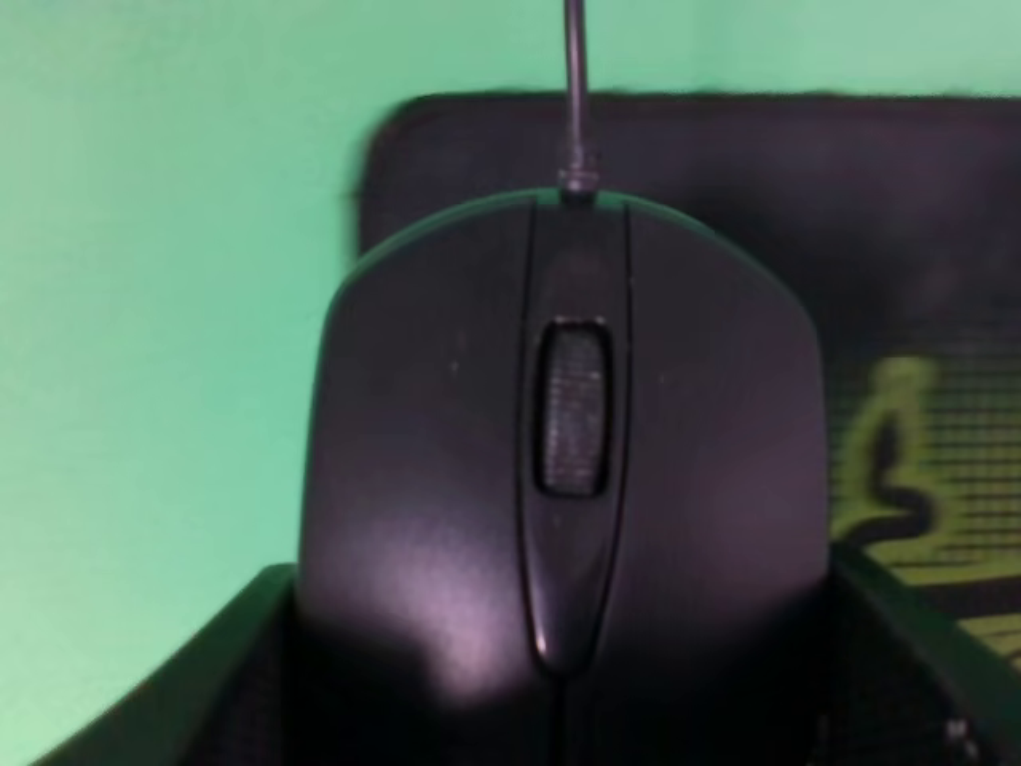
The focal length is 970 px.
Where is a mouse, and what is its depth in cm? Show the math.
Position in the image: (567, 463)
Edges: (307, 475), (826, 481)
Apparent span = sqrt((826 - 307)**2 + (481 - 475)**2) = 519 px
True span ~ 5.6 cm
Depth = focal length * true span / apparent span = 970 * 5.6 / 519 = 10.5 cm
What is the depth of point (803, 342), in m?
0.111
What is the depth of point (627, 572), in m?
0.099
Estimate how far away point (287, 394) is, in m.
0.206
